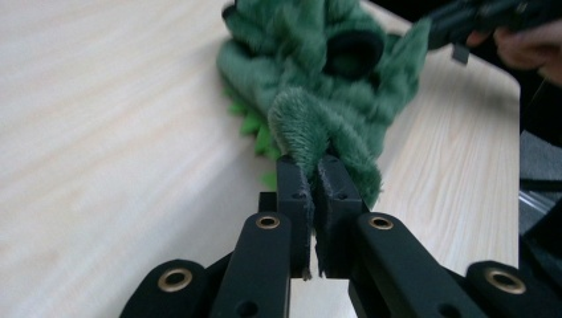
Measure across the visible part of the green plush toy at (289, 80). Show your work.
Actual size: about 14.0 cm
Endpoints: (217, 59), (397, 113)
Size in the image = sqrt((397 - 217)^2 + (113 - 59)^2) = 188 px
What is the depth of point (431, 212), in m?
0.210
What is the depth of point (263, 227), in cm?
7.2
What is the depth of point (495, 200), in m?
0.233
